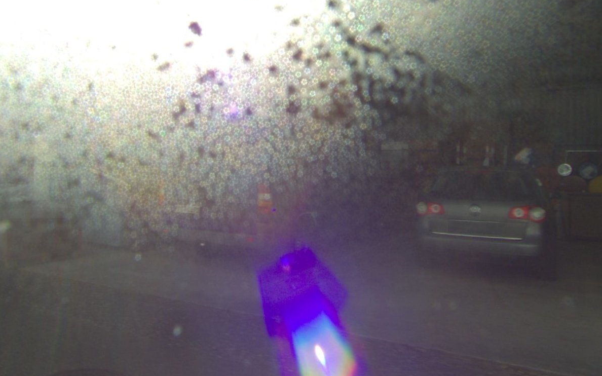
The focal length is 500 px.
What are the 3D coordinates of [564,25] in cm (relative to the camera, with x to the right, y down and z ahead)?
(593, -356, 1171)

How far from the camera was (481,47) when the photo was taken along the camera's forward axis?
13624mm

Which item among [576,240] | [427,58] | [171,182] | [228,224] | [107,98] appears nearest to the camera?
[228,224]

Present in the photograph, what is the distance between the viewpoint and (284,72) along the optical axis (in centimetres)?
1668

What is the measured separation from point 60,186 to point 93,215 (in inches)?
39.7

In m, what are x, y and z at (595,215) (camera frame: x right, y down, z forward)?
(6.11, 0.53, 11.15)

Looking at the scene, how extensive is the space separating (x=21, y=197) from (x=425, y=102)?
14134mm

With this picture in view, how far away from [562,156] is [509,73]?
2.80 metres

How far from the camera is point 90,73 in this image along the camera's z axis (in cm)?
1795

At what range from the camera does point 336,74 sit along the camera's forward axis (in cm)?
1665

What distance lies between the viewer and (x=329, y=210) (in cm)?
798

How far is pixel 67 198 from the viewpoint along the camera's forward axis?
8.98 metres

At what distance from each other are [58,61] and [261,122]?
43.6 feet

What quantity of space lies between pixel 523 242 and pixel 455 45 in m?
8.57

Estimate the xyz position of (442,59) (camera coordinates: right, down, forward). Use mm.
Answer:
(4056, -3597, 14692)

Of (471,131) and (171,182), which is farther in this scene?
(471,131)

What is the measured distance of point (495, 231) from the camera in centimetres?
646

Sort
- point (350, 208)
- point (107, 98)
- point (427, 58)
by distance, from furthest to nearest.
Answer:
point (107, 98) > point (427, 58) > point (350, 208)

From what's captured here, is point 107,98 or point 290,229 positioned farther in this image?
point 107,98

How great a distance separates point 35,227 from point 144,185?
5.97ft

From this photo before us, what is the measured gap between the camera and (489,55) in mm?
14315

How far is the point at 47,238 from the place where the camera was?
7.24 meters

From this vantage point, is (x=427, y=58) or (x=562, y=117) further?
(x=562, y=117)
